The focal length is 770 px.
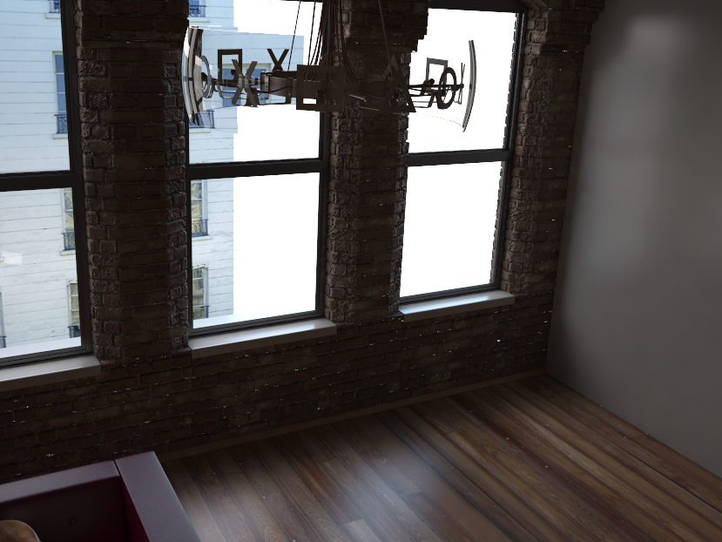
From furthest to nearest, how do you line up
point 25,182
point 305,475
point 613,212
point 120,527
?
point 613,212 > point 305,475 > point 25,182 > point 120,527

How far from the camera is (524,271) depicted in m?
5.67

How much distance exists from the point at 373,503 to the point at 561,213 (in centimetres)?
256

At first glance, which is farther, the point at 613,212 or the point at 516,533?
the point at 613,212

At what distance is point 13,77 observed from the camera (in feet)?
12.5

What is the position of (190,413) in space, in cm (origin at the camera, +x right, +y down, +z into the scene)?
(-102, 85, 466)

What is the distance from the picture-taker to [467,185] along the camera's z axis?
211 inches

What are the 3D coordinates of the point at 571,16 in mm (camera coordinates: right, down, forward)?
(1390, -1674, 5038)

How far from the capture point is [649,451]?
5.01 meters

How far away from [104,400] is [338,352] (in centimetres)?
148

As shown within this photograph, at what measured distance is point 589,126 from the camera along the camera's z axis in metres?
5.34

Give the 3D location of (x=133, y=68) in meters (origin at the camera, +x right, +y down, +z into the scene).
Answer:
(-1.16, -1.03, 3.89)

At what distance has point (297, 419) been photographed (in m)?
5.04

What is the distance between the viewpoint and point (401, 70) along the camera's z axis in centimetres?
177

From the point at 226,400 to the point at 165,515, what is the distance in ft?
5.08

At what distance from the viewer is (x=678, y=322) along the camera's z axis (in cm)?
490

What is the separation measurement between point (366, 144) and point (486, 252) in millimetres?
1449

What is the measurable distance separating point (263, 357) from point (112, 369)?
907mm

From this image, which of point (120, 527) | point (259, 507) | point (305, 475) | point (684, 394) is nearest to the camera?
point (120, 527)

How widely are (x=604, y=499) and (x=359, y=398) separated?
1.67m

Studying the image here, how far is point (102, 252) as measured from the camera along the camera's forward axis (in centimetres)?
414

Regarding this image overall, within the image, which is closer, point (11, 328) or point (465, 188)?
point (11, 328)
